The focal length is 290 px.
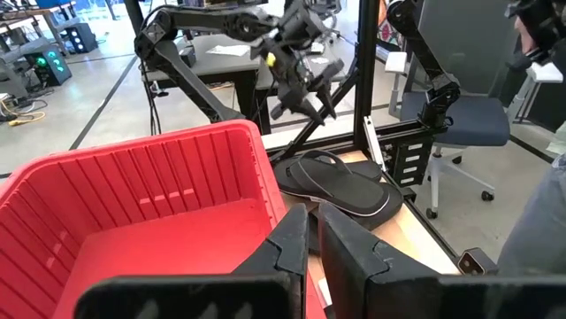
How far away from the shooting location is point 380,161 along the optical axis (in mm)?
748

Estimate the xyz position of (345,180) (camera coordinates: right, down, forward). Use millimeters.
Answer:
(124, 36, 591)

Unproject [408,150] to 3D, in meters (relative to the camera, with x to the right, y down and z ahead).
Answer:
(0.376, -0.038, 0.871)

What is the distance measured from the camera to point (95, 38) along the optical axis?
4.990m

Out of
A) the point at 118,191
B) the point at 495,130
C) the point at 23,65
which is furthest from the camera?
the point at 23,65

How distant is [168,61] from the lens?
0.641 meters

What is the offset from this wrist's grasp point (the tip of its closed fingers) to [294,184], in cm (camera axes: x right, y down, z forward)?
(1.0, 2.9, 51.7)

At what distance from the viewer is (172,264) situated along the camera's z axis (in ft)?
1.802

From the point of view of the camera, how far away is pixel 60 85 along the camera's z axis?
409.2cm

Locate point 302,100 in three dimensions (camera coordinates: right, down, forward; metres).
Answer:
(0.037, -0.127, 0.589)

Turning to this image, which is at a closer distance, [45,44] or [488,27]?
[488,27]

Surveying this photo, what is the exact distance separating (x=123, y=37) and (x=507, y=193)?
6.115m

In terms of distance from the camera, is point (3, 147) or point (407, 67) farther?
point (3, 147)

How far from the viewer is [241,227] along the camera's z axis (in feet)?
1.994

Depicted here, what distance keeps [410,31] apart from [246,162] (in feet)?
1.775

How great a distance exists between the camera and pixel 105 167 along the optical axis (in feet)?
1.841

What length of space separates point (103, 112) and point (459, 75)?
3.461 metres

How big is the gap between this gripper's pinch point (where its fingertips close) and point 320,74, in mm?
485

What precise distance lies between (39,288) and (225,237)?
0.316 metres

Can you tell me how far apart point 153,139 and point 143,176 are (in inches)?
3.49

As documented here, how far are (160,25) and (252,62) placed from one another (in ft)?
1.812

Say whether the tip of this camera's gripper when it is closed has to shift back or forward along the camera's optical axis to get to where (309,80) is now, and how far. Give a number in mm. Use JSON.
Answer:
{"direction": "forward", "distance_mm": 449}

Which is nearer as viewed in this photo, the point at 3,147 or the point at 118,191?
the point at 118,191

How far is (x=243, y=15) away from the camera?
53.8 cm

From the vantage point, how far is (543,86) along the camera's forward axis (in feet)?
7.820

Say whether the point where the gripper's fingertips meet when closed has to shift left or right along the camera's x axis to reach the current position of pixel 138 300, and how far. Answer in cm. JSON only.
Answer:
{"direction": "left", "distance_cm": 2.8}

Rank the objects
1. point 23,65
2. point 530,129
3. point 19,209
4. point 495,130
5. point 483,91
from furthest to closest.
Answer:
1. point 23,65
2. point 530,129
3. point 483,91
4. point 495,130
5. point 19,209
